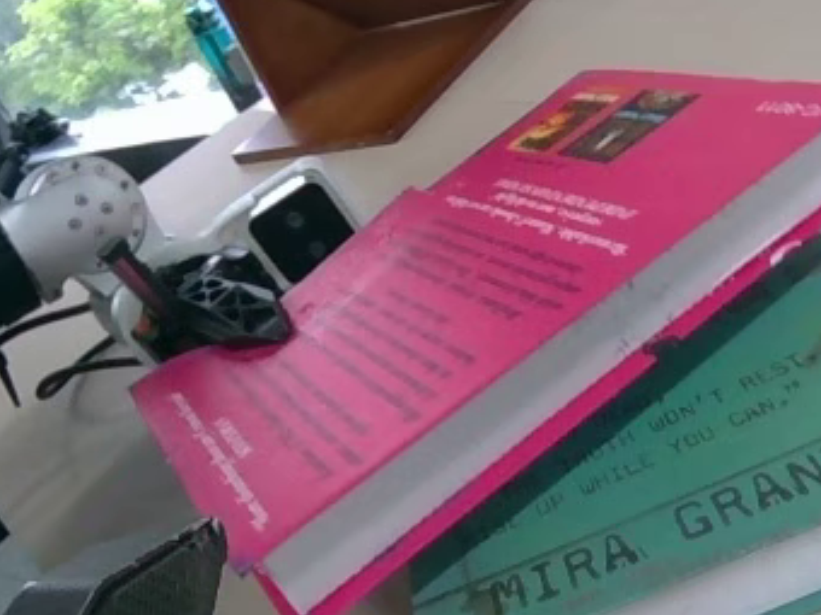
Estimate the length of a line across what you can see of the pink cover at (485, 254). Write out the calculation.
Real size ≈ 22.5 cm
Edges: (186, 483), (717, 77)
Size in pixels = √((717 − 186)² + (483 − 77)²) = 668 px
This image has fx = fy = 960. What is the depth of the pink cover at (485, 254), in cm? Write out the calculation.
Distance from the camera = focal length × real size ÷ size in pixels = 960 × 22.5 ÷ 668 = 32.3 cm
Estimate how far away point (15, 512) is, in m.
0.468
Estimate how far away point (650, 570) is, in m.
0.245
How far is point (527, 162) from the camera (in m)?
0.353
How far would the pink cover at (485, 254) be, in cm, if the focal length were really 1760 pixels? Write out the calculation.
Distance from the camera = focal length × real size ÷ size in pixels = 1760 × 22.5 ÷ 668 = 59.3 cm
